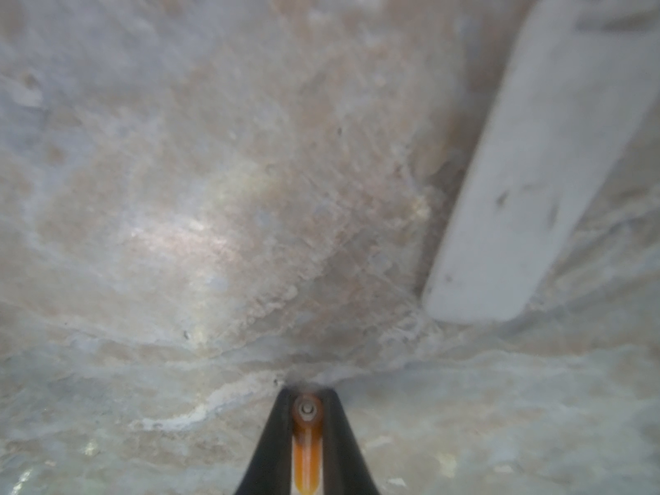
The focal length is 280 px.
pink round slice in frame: No.
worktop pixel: (189, 192)
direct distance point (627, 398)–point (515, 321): 2.1 inches.
